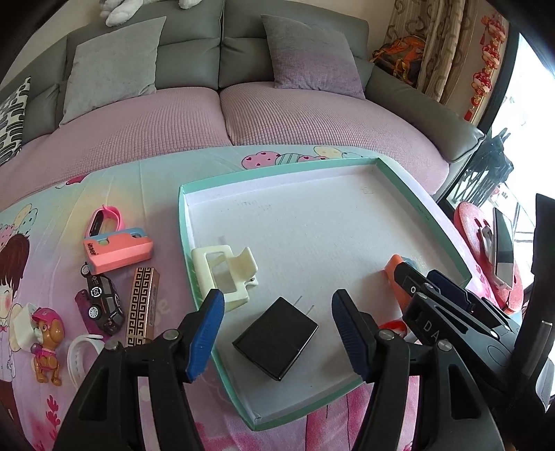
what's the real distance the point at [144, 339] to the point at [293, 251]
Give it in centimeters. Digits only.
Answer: 16.0
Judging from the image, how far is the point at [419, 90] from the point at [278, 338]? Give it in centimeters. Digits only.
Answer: 136.0
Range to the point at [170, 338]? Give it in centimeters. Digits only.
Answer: 7.0
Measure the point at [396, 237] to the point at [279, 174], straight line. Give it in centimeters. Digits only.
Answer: 16.8
